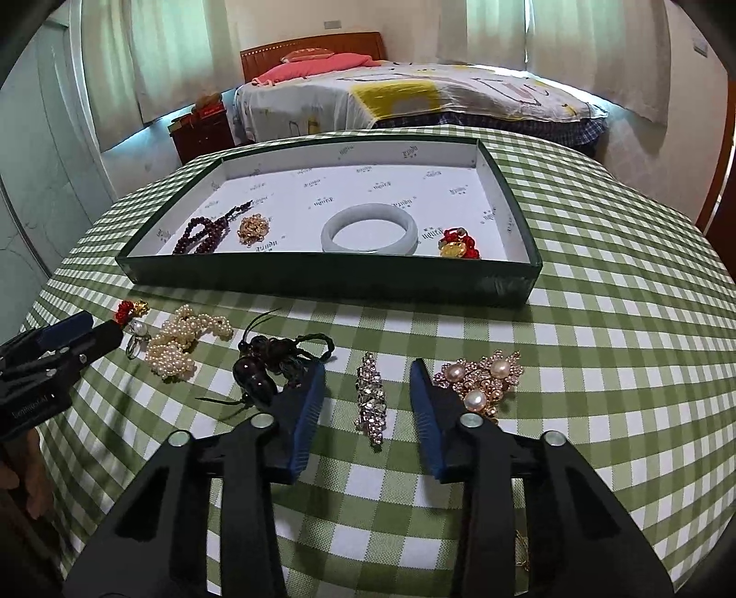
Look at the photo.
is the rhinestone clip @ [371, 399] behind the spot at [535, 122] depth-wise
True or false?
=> false
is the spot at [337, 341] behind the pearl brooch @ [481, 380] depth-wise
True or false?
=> true
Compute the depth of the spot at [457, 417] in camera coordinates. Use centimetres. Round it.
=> 7 centimetres
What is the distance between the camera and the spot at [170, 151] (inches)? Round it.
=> 69 inches
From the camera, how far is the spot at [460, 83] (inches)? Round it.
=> 24 inches
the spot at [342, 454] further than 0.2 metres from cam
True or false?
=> false
